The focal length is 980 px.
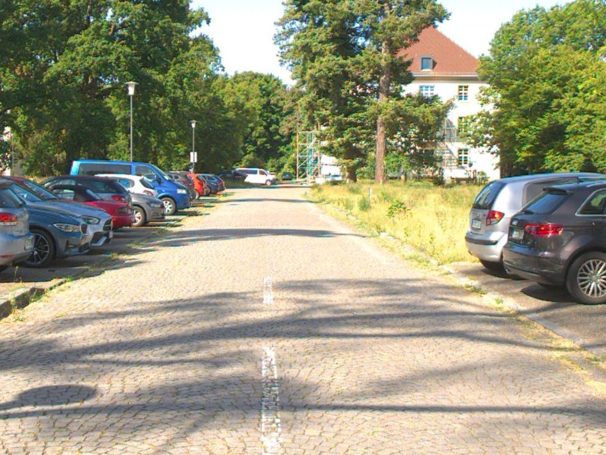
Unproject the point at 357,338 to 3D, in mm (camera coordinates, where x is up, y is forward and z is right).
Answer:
(-992, 9447, 507)

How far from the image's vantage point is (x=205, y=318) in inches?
423

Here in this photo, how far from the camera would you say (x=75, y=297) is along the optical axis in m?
12.9

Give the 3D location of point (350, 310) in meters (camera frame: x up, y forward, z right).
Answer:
(-0.91, 11.53, 0.55)

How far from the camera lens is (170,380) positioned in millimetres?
7586

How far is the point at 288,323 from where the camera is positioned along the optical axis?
1037 centimetres

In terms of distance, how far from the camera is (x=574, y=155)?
81167 millimetres

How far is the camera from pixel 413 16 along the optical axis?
7444cm

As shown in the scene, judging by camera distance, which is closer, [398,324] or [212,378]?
[212,378]

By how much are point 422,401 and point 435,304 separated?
5.24 m

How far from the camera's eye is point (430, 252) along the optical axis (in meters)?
19.3

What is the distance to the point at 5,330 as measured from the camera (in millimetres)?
10094

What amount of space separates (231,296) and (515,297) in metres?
3.71

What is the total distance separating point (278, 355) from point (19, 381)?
2.21m

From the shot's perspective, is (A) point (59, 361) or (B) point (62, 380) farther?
(A) point (59, 361)

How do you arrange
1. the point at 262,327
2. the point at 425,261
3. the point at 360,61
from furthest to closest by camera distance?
the point at 360,61 > the point at 425,261 > the point at 262,327

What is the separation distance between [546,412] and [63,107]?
246 ft

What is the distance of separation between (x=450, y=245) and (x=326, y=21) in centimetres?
5860

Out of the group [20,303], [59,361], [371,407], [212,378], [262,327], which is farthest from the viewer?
[20,303]

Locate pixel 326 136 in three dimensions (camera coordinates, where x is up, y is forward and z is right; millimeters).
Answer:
(6943, 78934, 1839)

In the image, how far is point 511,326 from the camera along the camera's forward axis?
10.8 m

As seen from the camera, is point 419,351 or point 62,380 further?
point 419,351

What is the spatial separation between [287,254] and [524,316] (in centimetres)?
775
